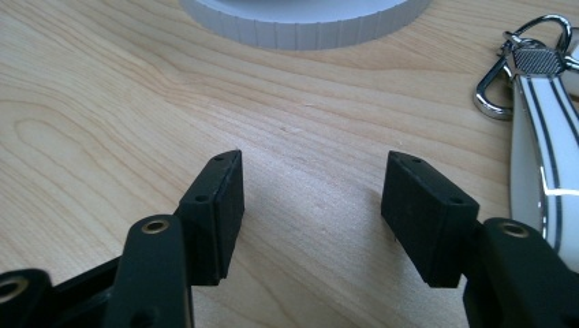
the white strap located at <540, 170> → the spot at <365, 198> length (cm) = 5.4
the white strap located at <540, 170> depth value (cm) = 9.1
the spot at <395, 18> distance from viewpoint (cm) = 14.9
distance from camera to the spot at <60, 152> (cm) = 12.6
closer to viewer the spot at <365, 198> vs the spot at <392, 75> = spot at <365, 198>
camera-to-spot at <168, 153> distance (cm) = 12.4
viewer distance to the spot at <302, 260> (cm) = 10.1
